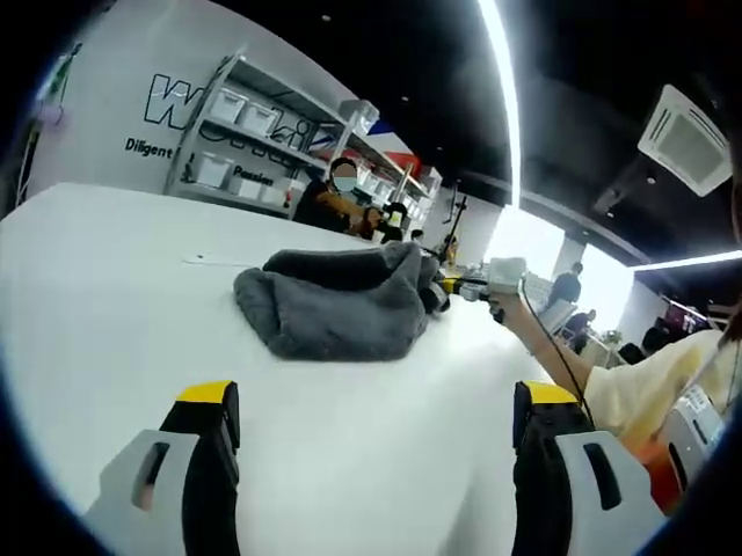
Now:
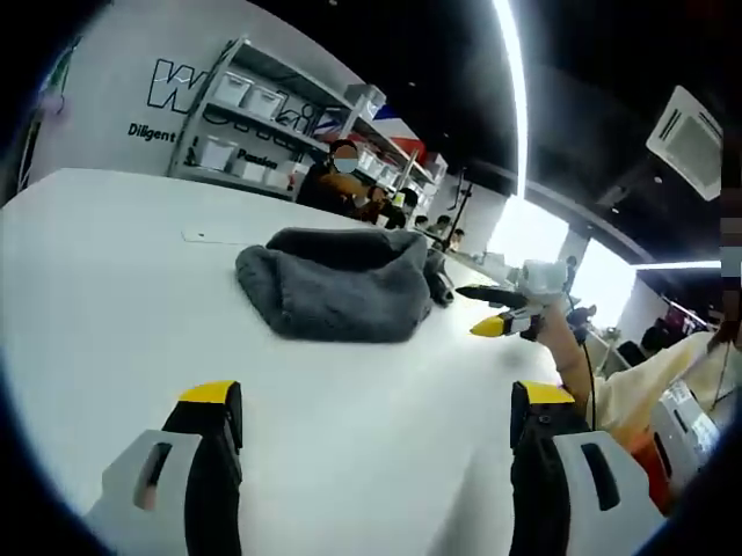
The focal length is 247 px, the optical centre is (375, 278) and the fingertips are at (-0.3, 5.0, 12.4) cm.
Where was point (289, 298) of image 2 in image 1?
[286, 321]
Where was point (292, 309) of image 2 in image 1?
[290, 332]
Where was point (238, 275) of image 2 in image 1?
[236, 297]
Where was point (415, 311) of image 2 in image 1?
[410, 329]
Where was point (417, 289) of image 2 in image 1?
[412, 307]
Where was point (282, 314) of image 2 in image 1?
[280, 337]
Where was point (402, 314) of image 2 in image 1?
[398, 333]
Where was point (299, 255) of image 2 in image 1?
[296, 277]
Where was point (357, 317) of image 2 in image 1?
[353, 339]
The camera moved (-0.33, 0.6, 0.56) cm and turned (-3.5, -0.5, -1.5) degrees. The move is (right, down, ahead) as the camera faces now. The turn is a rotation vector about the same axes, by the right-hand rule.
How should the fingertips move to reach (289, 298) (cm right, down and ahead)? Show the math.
Match in image 1: (286, 321)
Lens distortion: small
Without the rotation = (286, 321) rotated by (3.5, 0.5, 1.5) degrees = (288, 303)
Shift in y = 303 - 298 = 5 px, too small to triangulate
Estimated depth: about 20.3 cm
Right of the camera: about -7.4 cm
Down from the camera: about 1.8 cm
From the fingertips = (right, down, depth) - fingertips = (-7.4, 1.8, 20.3) - (-0.3, 5.0, 12.4) = (-7.1, -3.2, 7.9) cm
Would closing now pinch that exact spot? no
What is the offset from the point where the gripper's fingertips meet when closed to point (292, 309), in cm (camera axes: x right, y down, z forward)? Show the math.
Match in image 1: (290, 332)
Lens distortion: small
Without the rotation = (290, 332) rotated by (3.5, 0.5, 1.5) degrees = (292, 314)
Shift in y = 314 - 309 = 5 px, too small to triangulate
Estimated depth: about 19.6 cm
Right of the camera: about -6.9 cm
Down from the camera: about 2.7 cm
From the fingertips = (right, down, depth) - fingertips = (-6.9, 2.7, 19.6) - (-0.3, 5.0, 12.4) = (-6.6, -2.3, 7.2) cm
Would closing now pinch that exact spot? no
